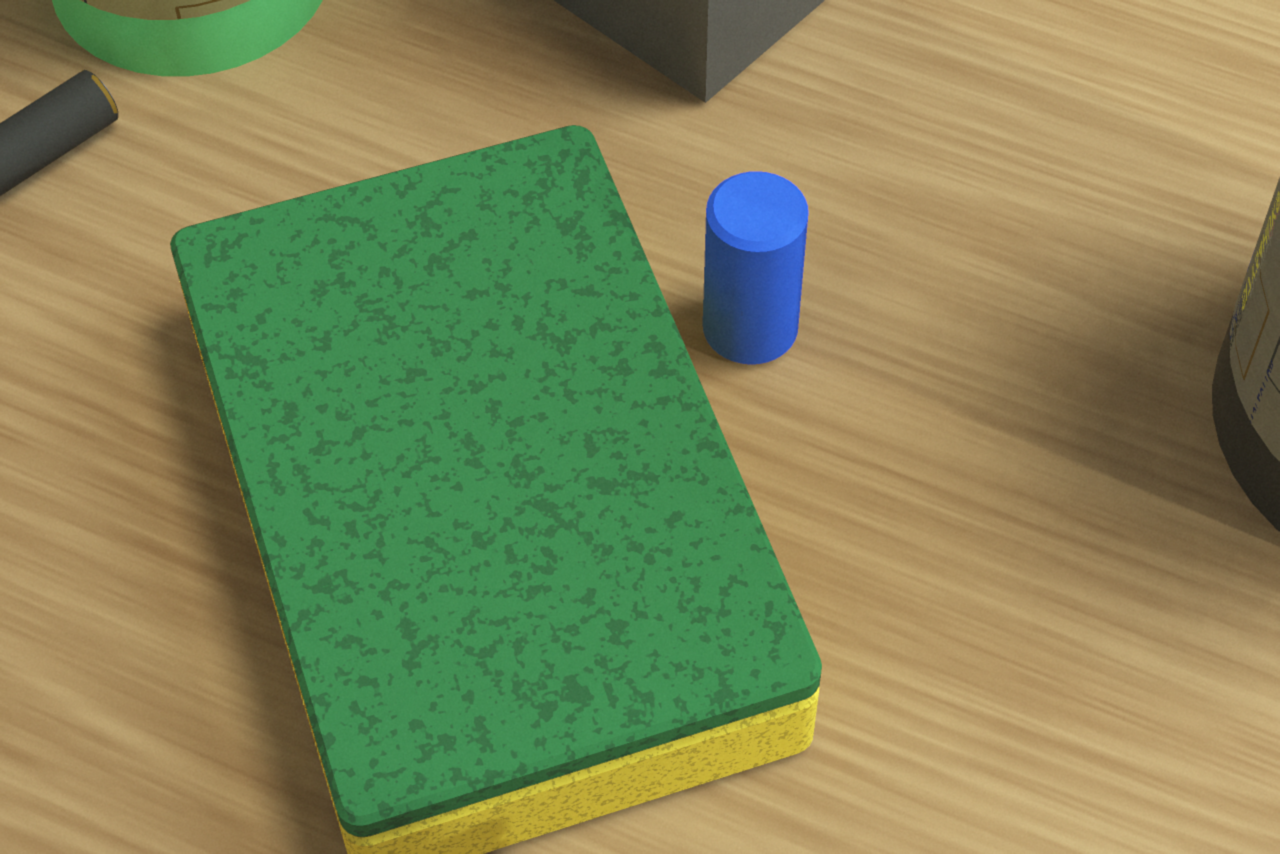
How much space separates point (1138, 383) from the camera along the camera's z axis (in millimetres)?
395

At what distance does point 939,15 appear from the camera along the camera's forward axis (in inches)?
17.34

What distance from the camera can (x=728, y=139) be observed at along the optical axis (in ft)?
1.392

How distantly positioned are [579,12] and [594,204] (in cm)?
6.7

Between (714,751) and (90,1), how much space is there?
0.591ft

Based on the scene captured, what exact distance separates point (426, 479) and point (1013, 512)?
0.313 feet

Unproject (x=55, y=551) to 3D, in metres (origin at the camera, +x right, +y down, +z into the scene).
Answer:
(-0.093, 0.020, 0.378)

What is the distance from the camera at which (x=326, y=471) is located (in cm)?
35.7

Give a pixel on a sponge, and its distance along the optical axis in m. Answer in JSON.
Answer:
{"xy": [492, 501], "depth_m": 0.354}

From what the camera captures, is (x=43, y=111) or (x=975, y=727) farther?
(x=43, y=111)

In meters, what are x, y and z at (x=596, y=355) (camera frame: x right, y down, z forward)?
(-0.007, -0.011, 0.368)

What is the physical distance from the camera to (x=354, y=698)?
336mm

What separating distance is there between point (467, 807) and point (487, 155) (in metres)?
0.113

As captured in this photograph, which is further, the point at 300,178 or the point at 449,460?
the point at 300,178

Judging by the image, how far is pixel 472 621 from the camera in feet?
1.124

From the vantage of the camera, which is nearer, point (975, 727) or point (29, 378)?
point (975, 727)

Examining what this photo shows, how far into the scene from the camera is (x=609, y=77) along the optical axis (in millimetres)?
432

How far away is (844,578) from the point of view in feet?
1.229
